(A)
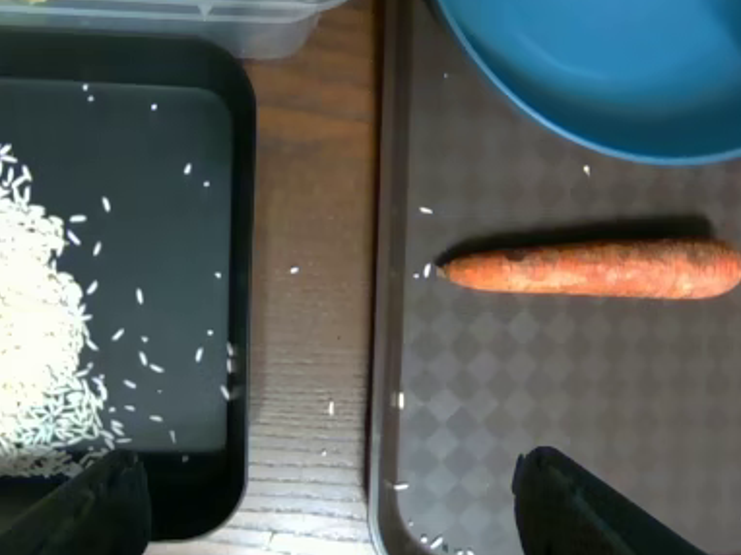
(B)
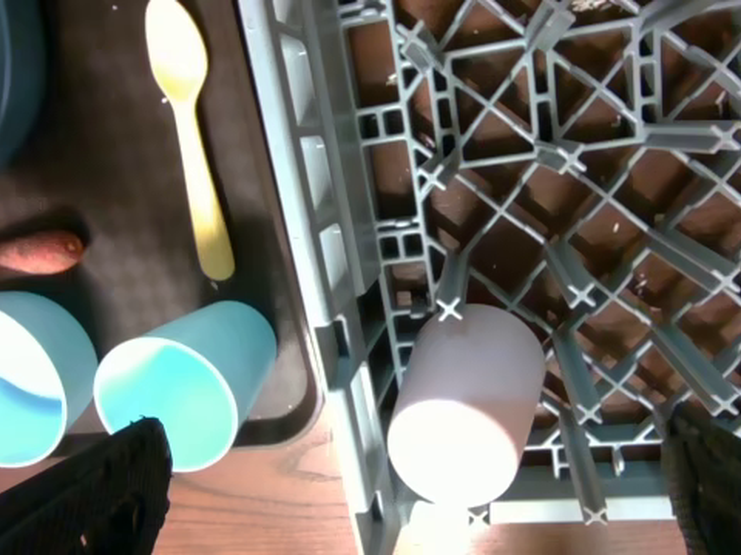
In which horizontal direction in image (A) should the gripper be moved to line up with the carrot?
right
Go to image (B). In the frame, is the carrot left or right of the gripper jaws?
left
